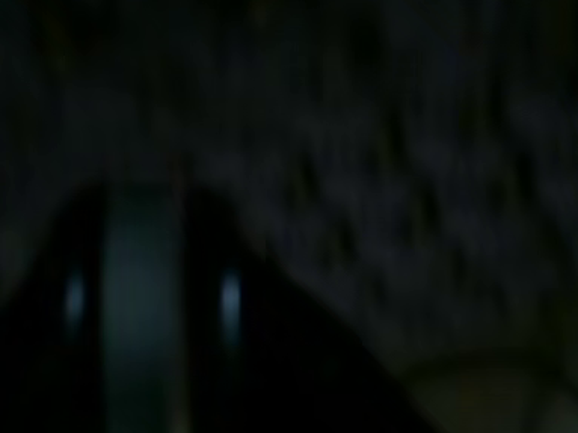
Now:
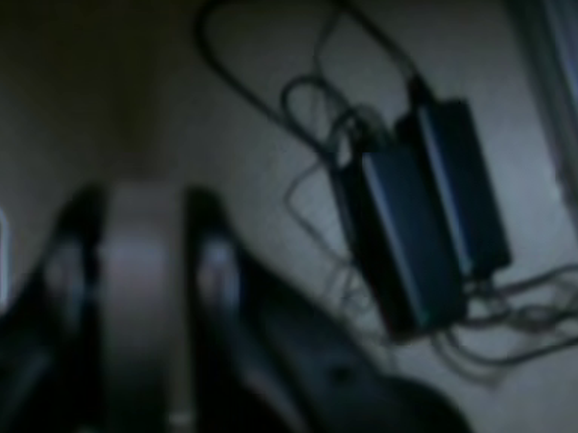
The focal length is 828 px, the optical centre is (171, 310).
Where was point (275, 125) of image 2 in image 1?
out of view
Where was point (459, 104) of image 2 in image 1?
out of view
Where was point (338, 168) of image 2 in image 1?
out of view
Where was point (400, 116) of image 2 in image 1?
out of view
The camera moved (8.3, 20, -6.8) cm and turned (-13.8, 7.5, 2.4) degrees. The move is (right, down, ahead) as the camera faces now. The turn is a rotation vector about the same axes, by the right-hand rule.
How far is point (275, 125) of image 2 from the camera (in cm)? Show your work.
Match in image 1: out of view, so can't triangulate
Depth ≈ 90.1 cm
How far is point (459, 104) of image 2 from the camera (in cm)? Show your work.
Match in image 1: out of view, so can't triangulate
Depth ≈ 91.5 cm
